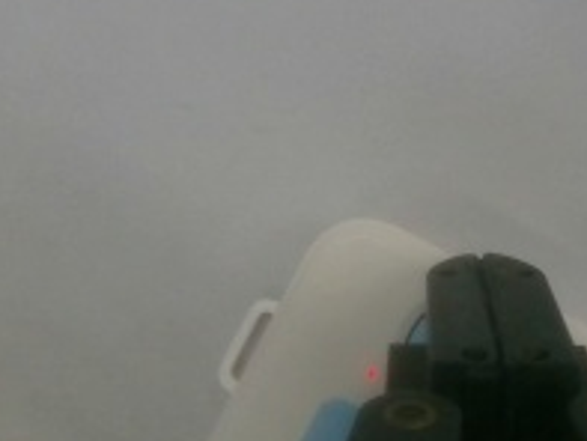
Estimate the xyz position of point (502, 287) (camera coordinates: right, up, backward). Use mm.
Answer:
(30, -10, -90)

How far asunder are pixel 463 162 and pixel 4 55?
0.107 metres

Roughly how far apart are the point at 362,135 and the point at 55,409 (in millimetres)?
92

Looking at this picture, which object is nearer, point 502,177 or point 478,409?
point 478,409

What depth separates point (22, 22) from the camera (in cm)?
16.4

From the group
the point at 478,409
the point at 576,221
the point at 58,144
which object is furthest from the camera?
the point at 58,144

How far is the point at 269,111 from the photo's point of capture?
0.152 m

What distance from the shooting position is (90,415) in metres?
0.154

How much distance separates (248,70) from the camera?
0.153 m

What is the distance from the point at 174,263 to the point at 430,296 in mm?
66

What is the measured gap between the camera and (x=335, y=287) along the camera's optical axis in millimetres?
117

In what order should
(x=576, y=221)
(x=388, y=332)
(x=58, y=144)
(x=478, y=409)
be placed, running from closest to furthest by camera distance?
(x=478, y=409) → (x=388, y=332) → (x=576, y=221) → (x=58, y=144)

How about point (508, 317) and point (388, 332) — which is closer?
point (508, 317)

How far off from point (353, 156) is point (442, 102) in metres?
0.023

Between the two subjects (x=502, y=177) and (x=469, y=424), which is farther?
(x=502, y=177)

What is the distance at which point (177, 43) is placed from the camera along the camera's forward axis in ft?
0.515

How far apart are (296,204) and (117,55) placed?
0.173 feet

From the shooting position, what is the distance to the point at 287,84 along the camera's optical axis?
0.151m

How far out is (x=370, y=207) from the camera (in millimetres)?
146

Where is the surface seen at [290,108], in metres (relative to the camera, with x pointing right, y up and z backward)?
(0.000, 0.025, -0.151)

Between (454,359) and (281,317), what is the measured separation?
0.155ft

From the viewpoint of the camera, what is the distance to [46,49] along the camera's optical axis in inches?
6.39

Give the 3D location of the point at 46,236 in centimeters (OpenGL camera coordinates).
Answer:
(-5.4, -0.4, -15.9)
